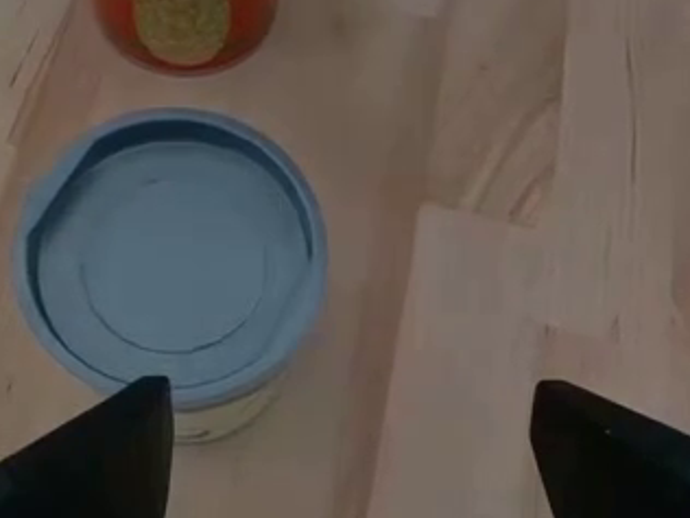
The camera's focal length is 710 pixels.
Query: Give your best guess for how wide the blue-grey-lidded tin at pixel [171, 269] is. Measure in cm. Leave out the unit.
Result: 6.4
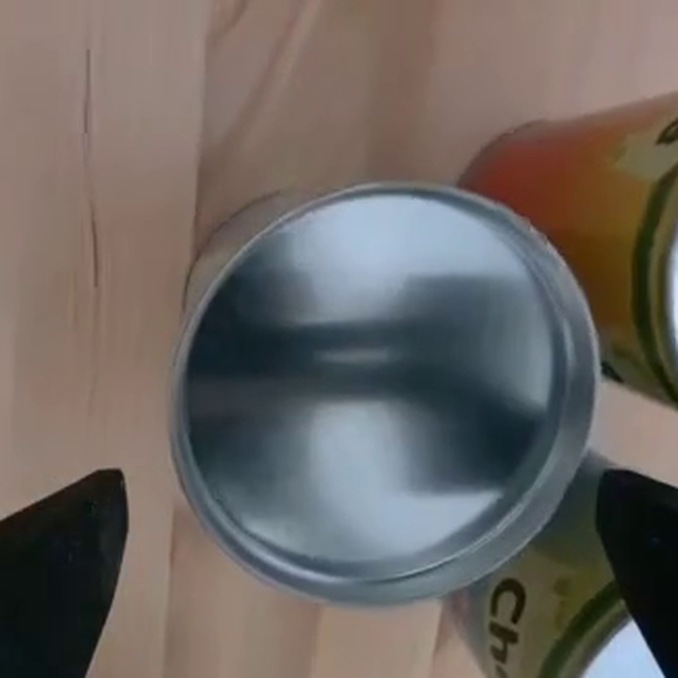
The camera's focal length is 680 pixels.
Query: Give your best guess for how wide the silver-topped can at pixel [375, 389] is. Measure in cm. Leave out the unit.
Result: 6.6
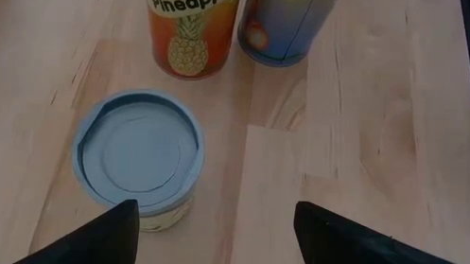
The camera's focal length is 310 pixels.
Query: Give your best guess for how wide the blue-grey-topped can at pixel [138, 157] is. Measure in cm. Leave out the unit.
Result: 6.5
